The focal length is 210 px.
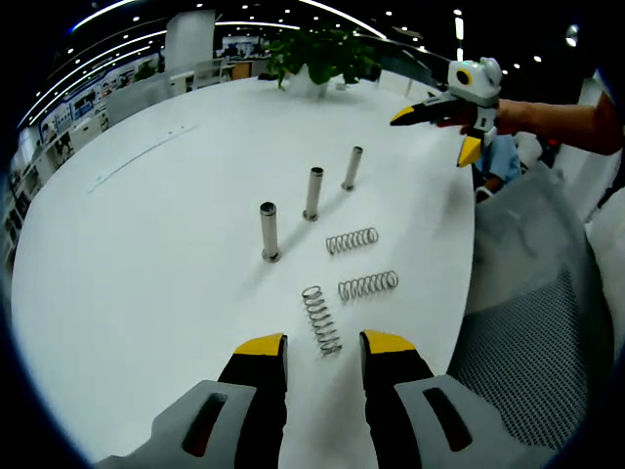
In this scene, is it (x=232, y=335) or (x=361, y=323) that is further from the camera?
(x=361, y=323)

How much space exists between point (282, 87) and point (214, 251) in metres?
0.677

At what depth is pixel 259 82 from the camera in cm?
75.1

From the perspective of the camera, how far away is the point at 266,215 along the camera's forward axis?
5.41 inches

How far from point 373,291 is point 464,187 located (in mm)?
341

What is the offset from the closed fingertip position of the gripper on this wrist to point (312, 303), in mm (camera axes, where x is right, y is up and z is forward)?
(-10, 7, 43)

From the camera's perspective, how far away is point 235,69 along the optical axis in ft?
9.584

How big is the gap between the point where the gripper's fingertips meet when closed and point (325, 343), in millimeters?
32

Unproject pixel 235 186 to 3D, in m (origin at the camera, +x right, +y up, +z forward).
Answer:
(-0.106, 0.065, 0.238)

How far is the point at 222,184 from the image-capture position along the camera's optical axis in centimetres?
23.7

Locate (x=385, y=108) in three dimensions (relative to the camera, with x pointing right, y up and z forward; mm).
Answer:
(242, 485, 641)

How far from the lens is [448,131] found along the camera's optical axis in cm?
68.0

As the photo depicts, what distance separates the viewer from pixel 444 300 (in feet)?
0.579

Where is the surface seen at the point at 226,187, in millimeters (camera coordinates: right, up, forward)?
(-118, 64, 235)

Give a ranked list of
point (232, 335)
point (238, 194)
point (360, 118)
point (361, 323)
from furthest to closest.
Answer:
point (360, 118)
point (238, 194)
point (361, 323)
point (232, 335)

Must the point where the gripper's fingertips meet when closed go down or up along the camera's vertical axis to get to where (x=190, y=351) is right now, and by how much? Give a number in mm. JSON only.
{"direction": "down", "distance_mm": 27}

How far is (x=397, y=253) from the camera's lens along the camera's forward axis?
0.207m

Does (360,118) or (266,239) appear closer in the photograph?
(266,239)

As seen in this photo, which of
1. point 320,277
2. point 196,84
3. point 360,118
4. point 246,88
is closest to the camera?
point 320,277

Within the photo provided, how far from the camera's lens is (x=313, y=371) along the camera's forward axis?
0.126 metres

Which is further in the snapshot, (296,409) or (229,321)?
(229,321)

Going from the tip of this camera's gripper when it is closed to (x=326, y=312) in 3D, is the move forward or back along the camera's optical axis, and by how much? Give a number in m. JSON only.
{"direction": "forward", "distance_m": 0.042}

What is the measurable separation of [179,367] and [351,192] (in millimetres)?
262

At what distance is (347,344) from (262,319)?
0.222 ft

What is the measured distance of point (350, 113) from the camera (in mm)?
503

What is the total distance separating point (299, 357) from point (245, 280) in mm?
76

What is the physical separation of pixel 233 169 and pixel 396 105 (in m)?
0.868
